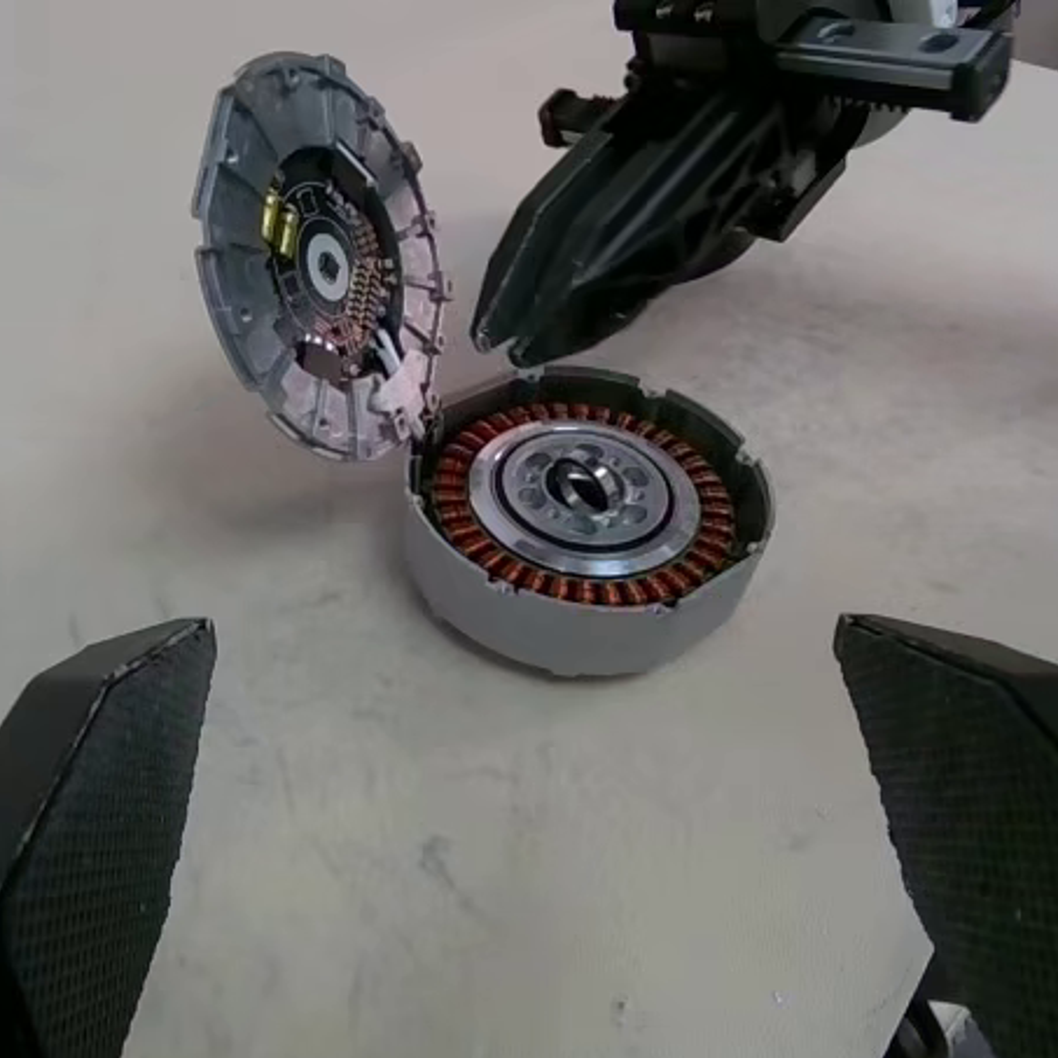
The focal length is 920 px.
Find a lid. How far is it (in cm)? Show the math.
Pixel: (321, 279)
Edge pixels: (275, 53), (361, 457)
Span in the image = √((361 - 275)² + (457 - 53)²) = 413 px
Real span ≈ 7.7 cm
Depth = focal length × real span / span in the image = 920 × 7.7 / 413 = 17.2 cm
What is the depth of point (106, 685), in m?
0.076
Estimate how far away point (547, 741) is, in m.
0.185
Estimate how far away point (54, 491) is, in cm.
22.3
